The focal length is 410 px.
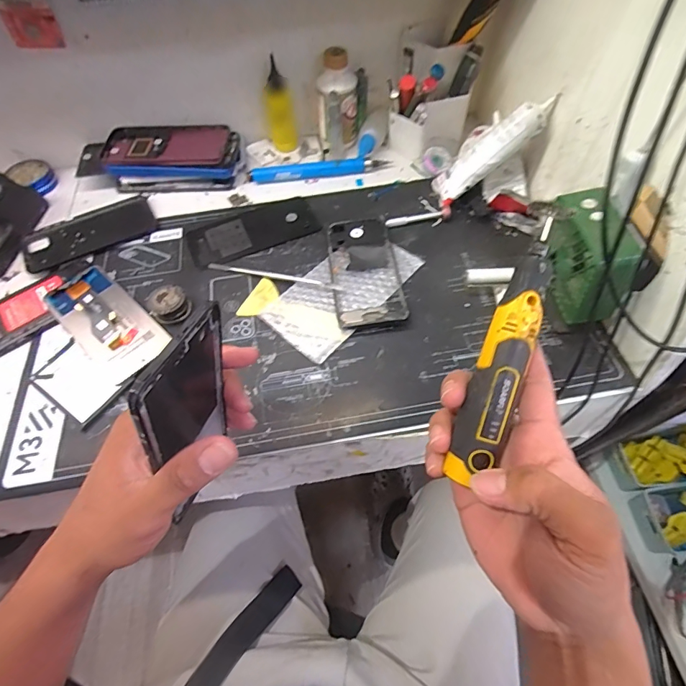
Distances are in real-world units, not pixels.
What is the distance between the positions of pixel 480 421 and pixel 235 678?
0.375 meters

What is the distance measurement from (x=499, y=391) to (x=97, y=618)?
48.05 inches

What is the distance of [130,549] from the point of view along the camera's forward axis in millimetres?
224

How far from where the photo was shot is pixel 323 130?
0.585 metres

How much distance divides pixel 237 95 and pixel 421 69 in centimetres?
26.3

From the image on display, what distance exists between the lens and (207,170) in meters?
0.565

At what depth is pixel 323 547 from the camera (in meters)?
1.063

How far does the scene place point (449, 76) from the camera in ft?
1.755

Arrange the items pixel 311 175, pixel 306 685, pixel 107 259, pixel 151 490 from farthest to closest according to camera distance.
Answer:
1. pixel 311 175
2. pixel 107 259
3. pixel 306 685
4. pixel 151 490

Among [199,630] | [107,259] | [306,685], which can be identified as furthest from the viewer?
[107,259]

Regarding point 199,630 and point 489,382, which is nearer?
point 489,382

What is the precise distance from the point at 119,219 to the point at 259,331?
280 mm

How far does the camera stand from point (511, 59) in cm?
52.5

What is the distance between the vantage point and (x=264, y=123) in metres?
0.635

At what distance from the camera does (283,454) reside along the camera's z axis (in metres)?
0.381

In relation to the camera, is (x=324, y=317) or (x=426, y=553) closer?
(x=324, y=317)

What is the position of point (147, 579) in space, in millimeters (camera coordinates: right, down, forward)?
(-487, 589, 1029)

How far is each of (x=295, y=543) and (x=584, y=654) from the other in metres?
0.404

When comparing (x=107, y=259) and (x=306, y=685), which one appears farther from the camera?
(x=107, y=259)

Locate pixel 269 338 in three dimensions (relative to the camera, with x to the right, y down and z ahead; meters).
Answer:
(-0.078, -0.005, 0.436)

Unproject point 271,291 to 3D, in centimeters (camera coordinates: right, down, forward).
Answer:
(-8.1, -5.8, 46.6)

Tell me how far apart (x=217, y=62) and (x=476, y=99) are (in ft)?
1.238

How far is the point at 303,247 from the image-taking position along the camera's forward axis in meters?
0.505
